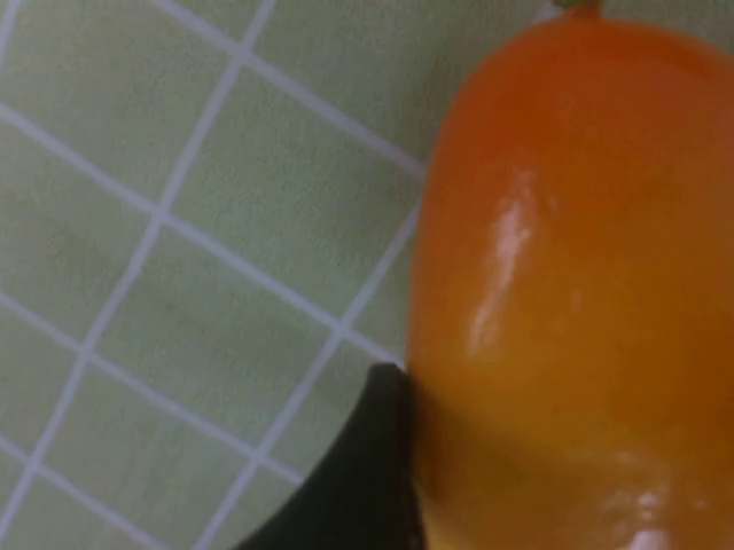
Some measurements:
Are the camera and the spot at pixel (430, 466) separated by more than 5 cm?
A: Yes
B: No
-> A
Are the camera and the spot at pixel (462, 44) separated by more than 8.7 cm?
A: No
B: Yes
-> B
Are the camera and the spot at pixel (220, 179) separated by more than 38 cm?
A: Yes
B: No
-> B
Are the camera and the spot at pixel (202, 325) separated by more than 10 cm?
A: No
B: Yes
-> B
